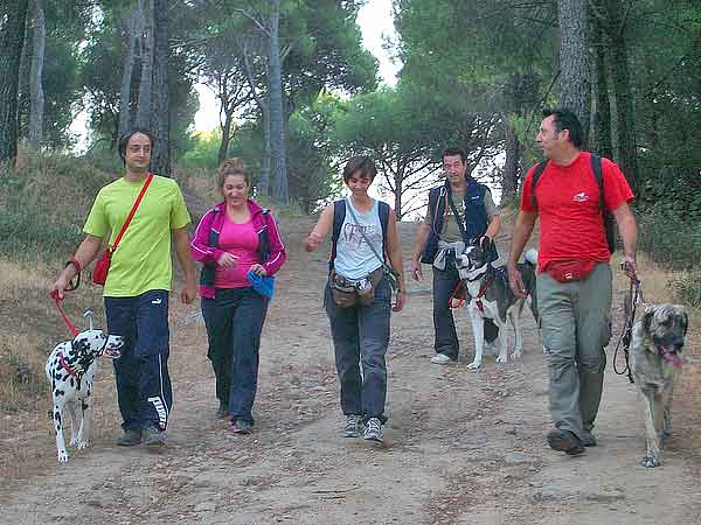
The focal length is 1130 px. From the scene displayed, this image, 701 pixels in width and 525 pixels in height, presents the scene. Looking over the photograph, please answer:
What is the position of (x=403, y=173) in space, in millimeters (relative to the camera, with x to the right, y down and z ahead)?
(1805, -3035, 38531)

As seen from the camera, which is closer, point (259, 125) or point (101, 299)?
point (101, 299)

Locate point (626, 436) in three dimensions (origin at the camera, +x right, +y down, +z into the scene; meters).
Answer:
(1.70, 1.08, 6.99)

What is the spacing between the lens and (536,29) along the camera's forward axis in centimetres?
1875

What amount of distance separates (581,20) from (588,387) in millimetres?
9089

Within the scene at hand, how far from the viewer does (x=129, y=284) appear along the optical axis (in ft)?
23.3

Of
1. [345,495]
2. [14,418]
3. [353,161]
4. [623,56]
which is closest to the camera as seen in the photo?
[345,495]

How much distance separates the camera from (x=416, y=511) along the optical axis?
18.9ft

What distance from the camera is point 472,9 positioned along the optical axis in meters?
19.1

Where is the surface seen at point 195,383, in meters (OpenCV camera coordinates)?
(-1.34, 1.04, 9.80)

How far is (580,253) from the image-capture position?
258 inches

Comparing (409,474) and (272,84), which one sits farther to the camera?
(272,84)

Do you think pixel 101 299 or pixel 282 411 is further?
pixel 101 299

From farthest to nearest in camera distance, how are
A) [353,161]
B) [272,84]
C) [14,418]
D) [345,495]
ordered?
[272,84] > [14,418] > [353,161] > [345,495]

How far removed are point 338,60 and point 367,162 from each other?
30.7 m

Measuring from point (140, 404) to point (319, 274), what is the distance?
10.5m

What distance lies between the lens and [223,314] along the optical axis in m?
7.83

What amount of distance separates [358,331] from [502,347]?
2954 mm

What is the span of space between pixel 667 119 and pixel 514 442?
47.1ft

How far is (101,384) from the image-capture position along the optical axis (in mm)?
9883

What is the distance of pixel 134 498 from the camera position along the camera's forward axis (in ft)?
20.4

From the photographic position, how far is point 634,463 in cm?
626

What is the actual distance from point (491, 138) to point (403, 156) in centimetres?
359
